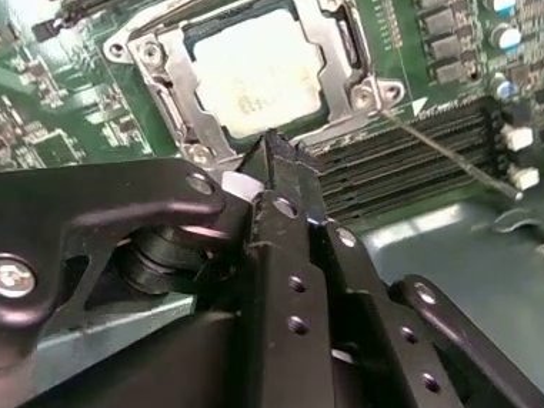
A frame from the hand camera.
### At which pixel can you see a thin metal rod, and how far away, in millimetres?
[450, 153], 243 mm

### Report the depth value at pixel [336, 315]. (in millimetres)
106 mm, roughly.

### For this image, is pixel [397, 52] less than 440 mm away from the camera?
Yep

